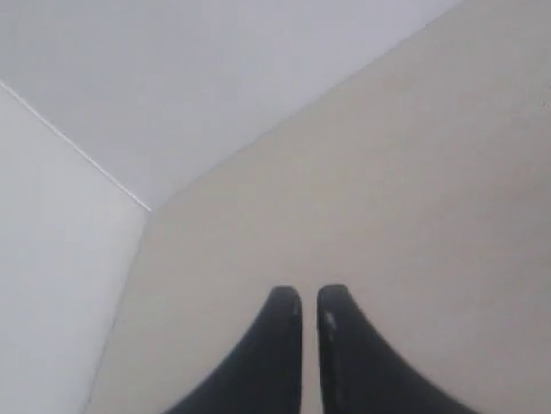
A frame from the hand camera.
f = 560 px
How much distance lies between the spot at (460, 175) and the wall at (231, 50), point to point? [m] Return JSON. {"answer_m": 0.351}
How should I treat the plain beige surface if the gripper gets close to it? Approach slowly and avoid scraping it.
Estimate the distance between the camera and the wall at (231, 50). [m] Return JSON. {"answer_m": 0.658}
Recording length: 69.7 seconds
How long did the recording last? The recording lasted 69.7 seconds.
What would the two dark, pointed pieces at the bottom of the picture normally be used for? They are gripper fingers, normally used to grasp and hold things.
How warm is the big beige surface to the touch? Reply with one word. Unknown
